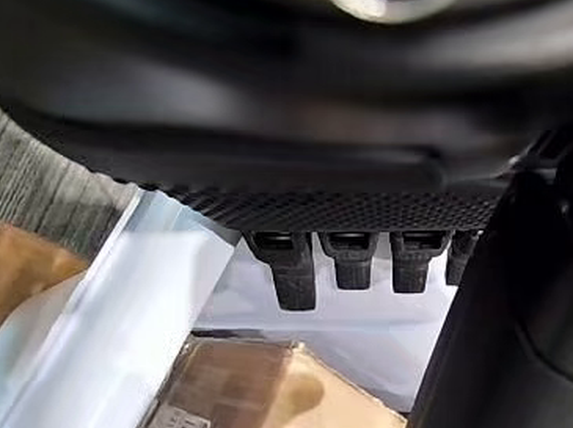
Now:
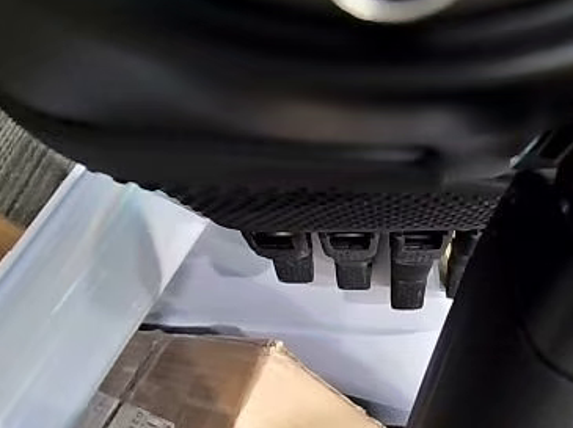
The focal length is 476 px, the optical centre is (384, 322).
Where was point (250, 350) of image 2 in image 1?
[274, 351]
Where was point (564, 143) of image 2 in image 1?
on the gripper
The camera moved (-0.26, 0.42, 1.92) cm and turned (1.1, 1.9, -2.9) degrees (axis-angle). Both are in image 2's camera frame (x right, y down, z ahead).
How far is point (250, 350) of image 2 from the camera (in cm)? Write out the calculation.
Same point in image 1: (274, 351)
Lens distortion: small
Without the rotation = (274, 351) rotated by (-1.1, -1.9, 2.9) degrees = (256, 354)
Disparity in x = 256 − 250 = 6 px, too small to triangulate
Estimated depth ≈ 21.2 cm
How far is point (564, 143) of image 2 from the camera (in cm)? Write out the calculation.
Same point in image 1: it moves with the camera, so can't triangulate
Estimated depth ≈ 5.6 cm
